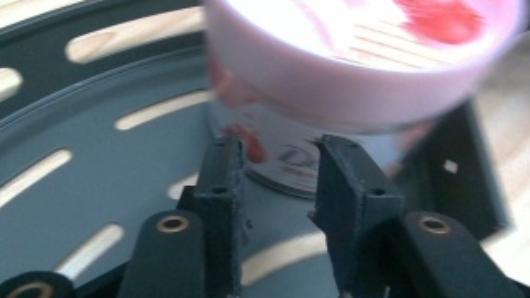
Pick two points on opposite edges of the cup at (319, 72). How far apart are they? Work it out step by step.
Actual size ≈ 8.2 cm
Edge pixels: (210, 72), (488, 72)
Size in the image = 488 - 210 = 278 px
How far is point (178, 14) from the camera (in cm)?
19.9
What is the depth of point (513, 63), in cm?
20.5
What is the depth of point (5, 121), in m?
0.149
